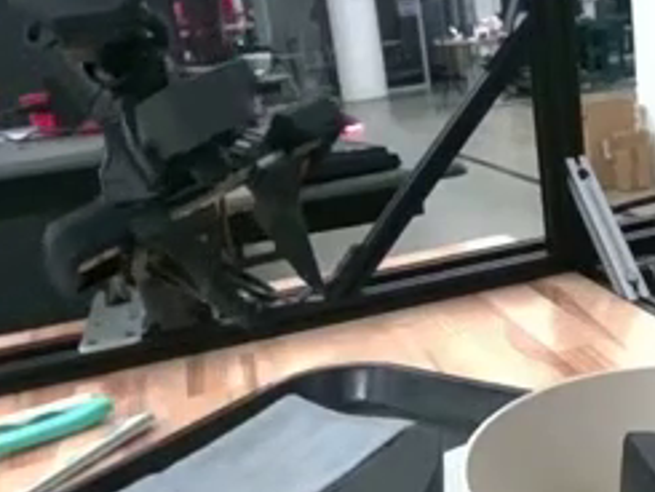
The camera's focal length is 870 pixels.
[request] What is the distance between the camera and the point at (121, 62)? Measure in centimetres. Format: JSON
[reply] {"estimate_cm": 49.4}
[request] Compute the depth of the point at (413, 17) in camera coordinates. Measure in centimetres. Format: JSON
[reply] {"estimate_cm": 469.0}
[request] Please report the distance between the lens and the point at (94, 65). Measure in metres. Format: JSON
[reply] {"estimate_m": 0.499}
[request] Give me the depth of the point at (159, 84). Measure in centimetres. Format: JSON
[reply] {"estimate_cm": 49.2}
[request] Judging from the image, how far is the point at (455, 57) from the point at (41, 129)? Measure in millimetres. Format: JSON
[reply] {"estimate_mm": 3622}
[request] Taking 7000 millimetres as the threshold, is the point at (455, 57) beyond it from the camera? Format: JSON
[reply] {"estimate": false}
